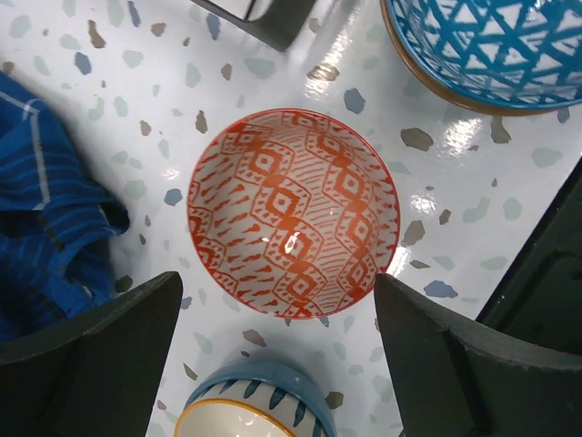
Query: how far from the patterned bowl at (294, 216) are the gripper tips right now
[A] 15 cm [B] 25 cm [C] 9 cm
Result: C
